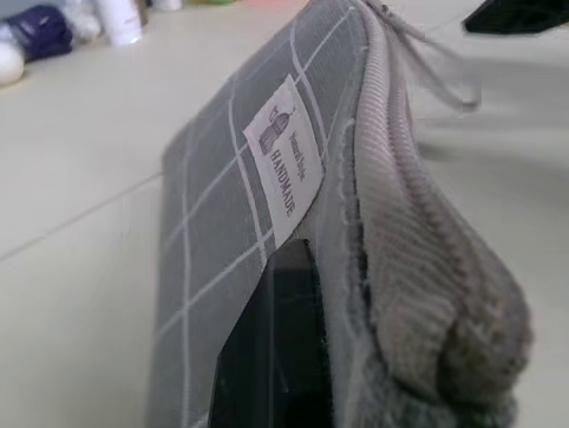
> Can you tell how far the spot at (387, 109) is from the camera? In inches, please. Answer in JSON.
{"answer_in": 3.5}
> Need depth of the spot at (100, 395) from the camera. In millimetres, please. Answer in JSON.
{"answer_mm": 152}
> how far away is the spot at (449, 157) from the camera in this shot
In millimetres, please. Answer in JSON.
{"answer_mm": 243}
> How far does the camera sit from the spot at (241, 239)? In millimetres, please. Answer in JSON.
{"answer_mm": 136}
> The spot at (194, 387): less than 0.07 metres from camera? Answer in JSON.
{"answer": false}
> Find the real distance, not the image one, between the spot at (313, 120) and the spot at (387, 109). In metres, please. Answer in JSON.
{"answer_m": 0.040}
